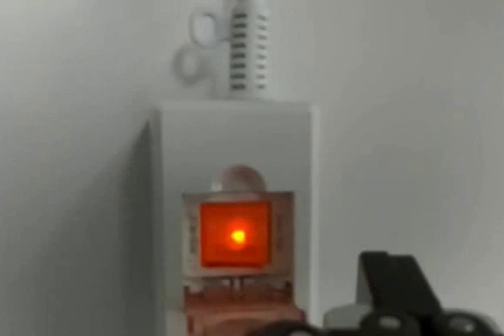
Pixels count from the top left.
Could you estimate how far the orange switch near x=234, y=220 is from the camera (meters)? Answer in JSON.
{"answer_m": 0.184}
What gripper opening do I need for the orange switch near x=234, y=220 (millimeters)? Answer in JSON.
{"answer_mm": 20}
